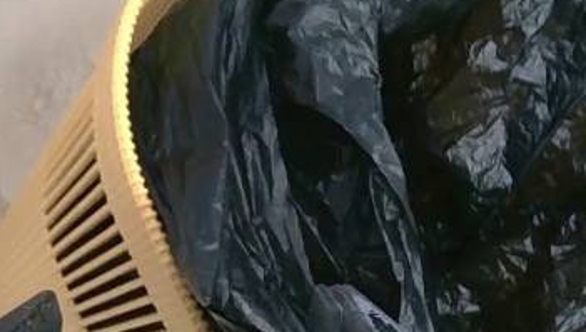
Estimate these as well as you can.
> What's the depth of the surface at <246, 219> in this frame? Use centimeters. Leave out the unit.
18.0
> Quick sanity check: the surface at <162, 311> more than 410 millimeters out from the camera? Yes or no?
No
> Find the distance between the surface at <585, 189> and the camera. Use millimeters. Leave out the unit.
320
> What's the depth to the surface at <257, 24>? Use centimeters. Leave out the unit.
20.2
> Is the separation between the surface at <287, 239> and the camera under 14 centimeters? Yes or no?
No
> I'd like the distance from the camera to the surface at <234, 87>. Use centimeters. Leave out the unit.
18.9
